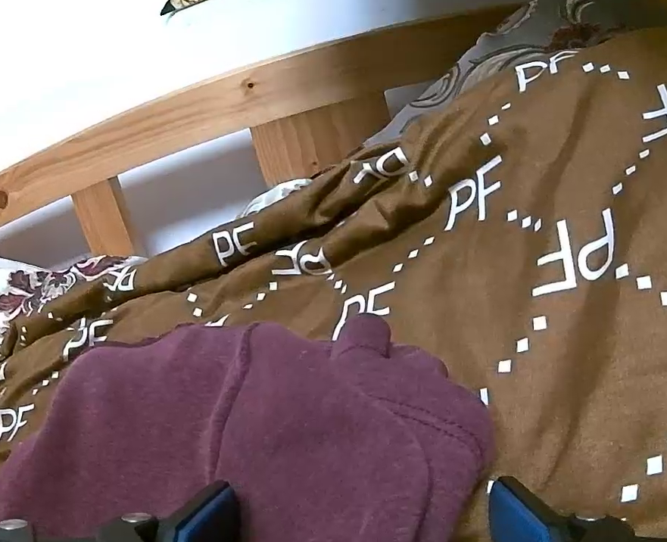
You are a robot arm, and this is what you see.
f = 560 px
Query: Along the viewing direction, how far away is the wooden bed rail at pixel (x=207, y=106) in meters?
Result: 0.478 metres.
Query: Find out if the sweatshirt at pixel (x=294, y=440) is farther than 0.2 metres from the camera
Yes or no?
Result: No.
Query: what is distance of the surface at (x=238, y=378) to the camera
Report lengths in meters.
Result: 0.173 metres.
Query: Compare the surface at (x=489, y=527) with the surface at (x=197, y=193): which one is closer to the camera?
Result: The surface at (x=489, y=527).
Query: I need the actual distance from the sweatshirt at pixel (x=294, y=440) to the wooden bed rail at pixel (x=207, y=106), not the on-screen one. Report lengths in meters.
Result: 0.399 metres.
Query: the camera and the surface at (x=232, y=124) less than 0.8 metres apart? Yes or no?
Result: Yes.
